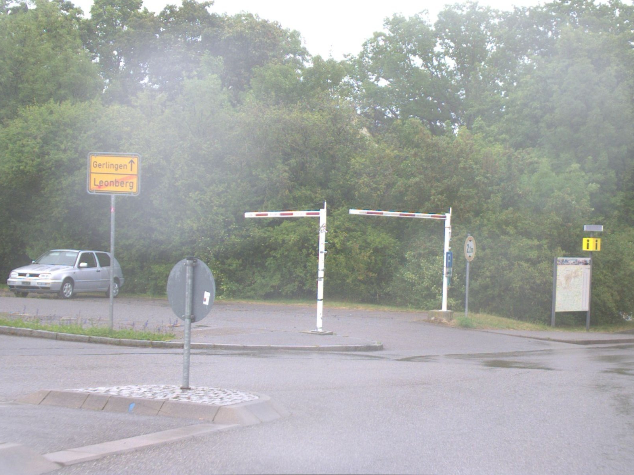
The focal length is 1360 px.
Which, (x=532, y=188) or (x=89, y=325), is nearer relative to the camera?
(x=89, y=325)

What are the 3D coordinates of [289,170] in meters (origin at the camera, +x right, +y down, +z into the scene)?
(-0.84, -2.03, 41.41)

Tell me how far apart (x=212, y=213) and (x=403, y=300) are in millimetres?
6614

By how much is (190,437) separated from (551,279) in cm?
3141

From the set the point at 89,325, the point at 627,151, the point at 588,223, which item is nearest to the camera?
the point at 89,325

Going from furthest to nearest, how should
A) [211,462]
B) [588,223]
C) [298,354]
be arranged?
[588,223] > [298,354] > [211,462]

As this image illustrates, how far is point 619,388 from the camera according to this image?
56.6 feet

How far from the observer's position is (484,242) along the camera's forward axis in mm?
32135

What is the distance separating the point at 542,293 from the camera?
130ft

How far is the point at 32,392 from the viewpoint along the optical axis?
12.0 metres

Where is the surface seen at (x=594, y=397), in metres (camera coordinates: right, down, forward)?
(3.23, 1.85, 15.84)

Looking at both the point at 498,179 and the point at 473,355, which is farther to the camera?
the point at 498,179

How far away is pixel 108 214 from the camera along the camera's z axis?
4301cm

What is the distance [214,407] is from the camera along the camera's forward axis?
1137cm

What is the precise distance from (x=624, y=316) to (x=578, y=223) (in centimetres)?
495

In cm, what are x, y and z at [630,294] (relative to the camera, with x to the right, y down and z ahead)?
(944, 170, 4089)

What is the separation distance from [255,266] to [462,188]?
6.77 metres

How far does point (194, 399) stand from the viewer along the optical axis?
11603 millimetres

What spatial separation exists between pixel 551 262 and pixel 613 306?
342cm

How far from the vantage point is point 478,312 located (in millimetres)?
31991

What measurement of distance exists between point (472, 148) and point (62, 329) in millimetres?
21623

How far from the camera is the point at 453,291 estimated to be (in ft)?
126
